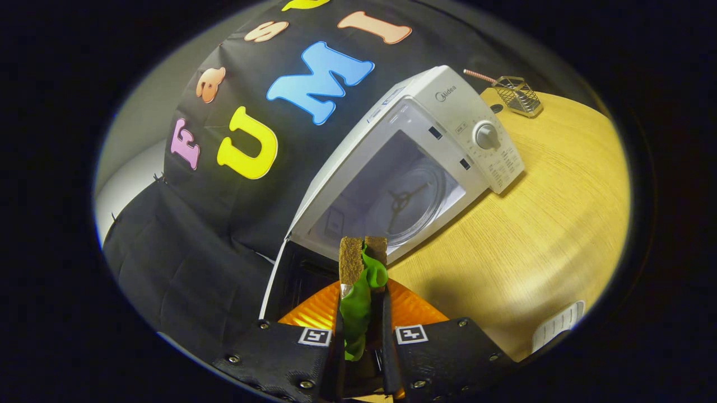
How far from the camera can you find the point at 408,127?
0.187 metres

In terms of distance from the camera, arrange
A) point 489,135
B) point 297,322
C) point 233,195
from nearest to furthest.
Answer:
point 297,322 → point 489,135 → point 233,195

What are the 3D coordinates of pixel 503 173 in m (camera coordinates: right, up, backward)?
(0.211, 0.062, -0.213)

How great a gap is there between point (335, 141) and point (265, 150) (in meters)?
0.295

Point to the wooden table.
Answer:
(549, 224)

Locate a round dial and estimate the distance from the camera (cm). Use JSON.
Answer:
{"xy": [486, 135], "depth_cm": 17.6}

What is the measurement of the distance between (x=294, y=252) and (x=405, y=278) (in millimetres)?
222

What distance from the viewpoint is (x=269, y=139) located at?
609 millimetres

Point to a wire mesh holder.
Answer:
(518, 96)

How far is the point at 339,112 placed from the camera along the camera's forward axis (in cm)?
55.8

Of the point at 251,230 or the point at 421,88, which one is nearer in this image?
the point at 421,88

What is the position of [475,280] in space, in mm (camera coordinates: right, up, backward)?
(170, -124, -220)

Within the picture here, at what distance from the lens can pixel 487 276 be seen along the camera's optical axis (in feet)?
0.683

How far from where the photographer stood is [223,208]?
2.533 ft

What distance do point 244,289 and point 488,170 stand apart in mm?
1080

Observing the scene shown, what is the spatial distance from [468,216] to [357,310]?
0.284 meters

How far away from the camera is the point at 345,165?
0.706ft

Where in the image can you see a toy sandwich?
[358,269]

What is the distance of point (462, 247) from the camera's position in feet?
0.893

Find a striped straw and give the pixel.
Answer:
[479,76]

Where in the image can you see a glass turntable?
[411, 204]

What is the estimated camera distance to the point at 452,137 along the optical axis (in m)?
0.191

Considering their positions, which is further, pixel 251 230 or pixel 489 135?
pixel 251 230
